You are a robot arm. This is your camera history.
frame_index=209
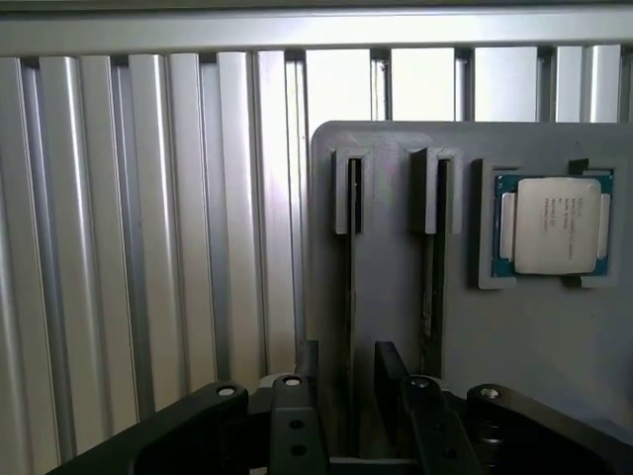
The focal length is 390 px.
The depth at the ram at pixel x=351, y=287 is 17 cm.
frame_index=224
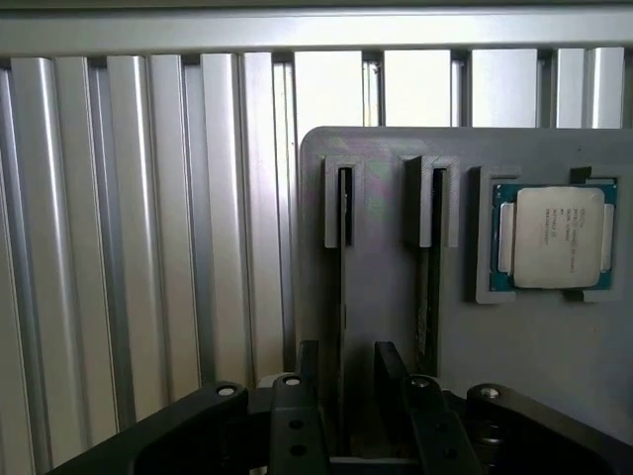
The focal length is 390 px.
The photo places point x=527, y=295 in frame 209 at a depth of 18 cm.
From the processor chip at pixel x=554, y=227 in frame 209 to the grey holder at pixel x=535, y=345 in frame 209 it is 6 cm.
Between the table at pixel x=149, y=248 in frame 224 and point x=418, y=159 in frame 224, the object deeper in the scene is the table at pixel x=149, y=248 in frame 224.
